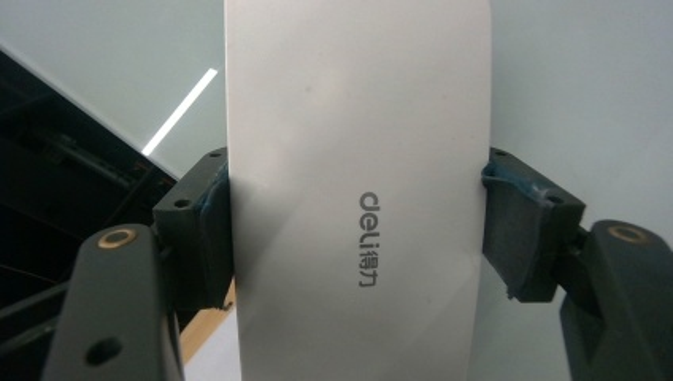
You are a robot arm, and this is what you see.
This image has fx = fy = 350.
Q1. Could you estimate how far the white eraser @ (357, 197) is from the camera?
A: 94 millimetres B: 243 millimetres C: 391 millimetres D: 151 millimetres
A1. A

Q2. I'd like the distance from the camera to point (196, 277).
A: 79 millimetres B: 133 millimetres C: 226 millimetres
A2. A

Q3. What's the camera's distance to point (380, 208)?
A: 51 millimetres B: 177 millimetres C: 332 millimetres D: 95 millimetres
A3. D

